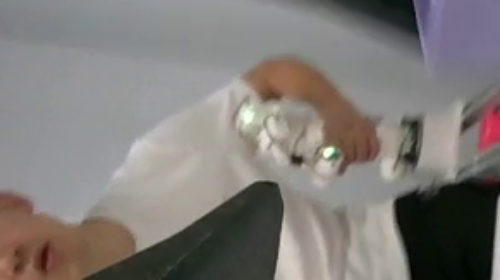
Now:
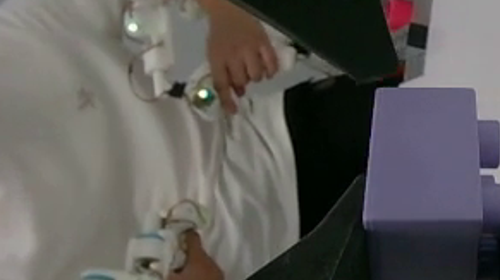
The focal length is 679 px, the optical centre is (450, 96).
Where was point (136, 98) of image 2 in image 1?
hidden
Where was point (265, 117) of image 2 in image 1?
[377, 225]
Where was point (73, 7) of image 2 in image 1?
[214, 132]
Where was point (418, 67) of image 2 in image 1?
out of view
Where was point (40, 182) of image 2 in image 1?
out of view
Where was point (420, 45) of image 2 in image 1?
out of view
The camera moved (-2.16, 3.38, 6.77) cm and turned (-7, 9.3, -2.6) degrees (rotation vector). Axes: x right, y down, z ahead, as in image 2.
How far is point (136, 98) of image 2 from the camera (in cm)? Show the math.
In image 1: hidden, so can't triangulate
Depth by eye ≈ 99.7 cm
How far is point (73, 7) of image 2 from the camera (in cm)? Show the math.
In image 1: (214, 132)
Lens distortion: too large to triangulate
Depth by eye ≈ 97.7 cm
